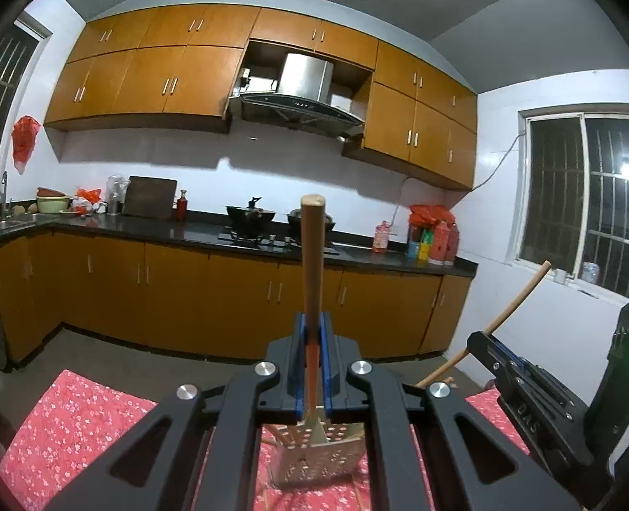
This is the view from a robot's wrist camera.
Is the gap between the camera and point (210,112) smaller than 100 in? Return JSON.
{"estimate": true}
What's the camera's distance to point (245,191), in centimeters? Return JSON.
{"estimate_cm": 177}
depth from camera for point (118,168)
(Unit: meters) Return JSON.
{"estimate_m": 1.46}
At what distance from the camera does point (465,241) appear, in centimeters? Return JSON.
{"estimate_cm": 193}
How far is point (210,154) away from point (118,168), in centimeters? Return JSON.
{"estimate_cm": 79}
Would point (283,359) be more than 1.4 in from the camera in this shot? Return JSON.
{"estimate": true}
